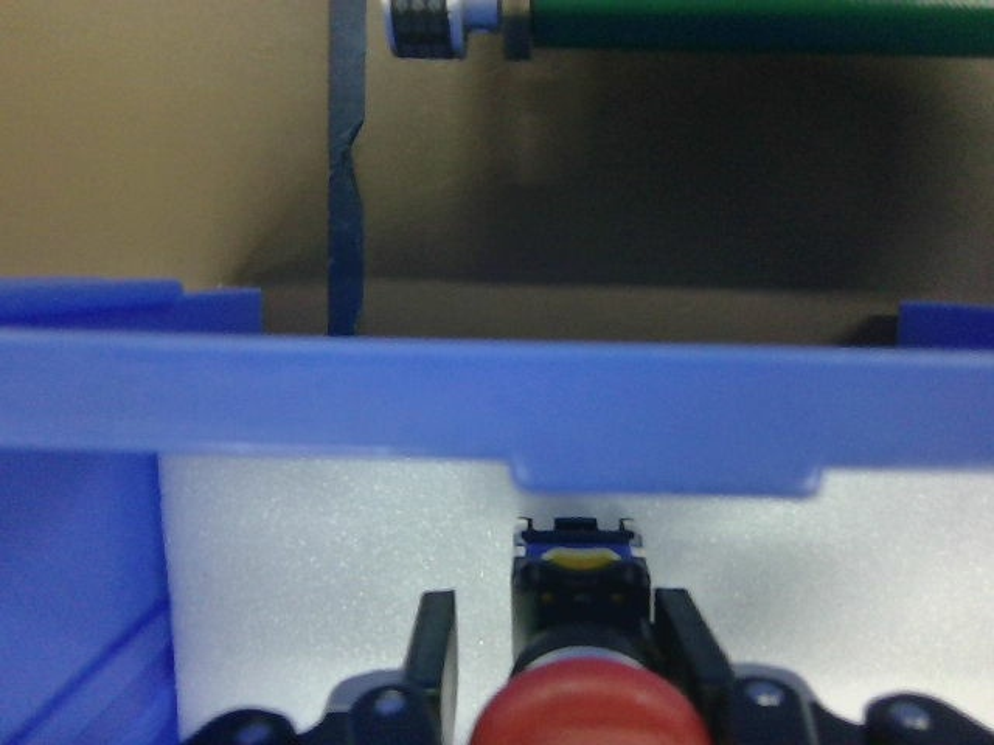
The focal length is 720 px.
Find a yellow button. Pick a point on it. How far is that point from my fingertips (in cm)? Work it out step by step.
Where the fingertips would meet: at (553, 632), depth ≈ 16.0 cm
Yellow button: at (578, 559), depth ≈ 15.5 cm
Forward = object depth - fingertip depth = 15.5 - 16.0 = -0.5 cm
Right of the fingertips ≈ 0.5 cm
Down from the fingertips ≈ -1.7 cm
Distance = √(forward² + right² + down²) = √((-0.5)² + 0.5² + (-1.7)²) = 1.8 cm
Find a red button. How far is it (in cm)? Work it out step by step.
Pixel: (570, 702)
Edges: (490, 702), (688, 702)
Size in the image = 688 - 490 = 198 px
Real size ≈ 3.2 cm
Distance = focal length · real size / size in the image = 720 · 3.2 / 198 = 11.6 cm
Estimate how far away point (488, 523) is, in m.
0.188
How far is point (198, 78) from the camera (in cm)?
20.1
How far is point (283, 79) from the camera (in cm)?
20.1
